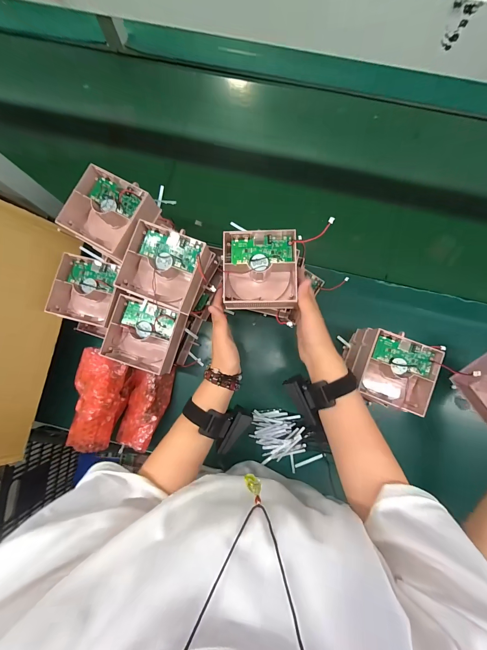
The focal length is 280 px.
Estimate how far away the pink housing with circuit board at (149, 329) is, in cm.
45.4
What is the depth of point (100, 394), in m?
0.474
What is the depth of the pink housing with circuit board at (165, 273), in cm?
41.8
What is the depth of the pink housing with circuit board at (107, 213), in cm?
42.7
